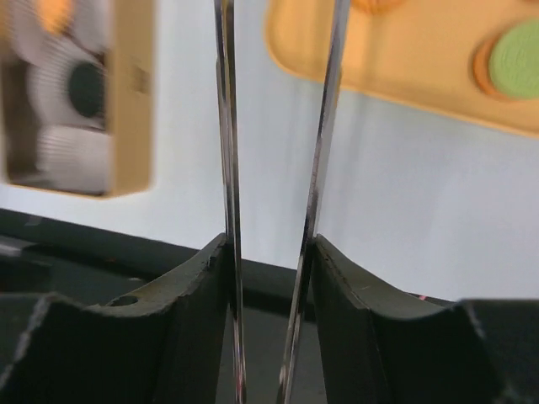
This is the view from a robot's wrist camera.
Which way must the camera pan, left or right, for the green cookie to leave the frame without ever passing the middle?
Left.
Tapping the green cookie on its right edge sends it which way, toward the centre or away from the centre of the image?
Toward the centre.
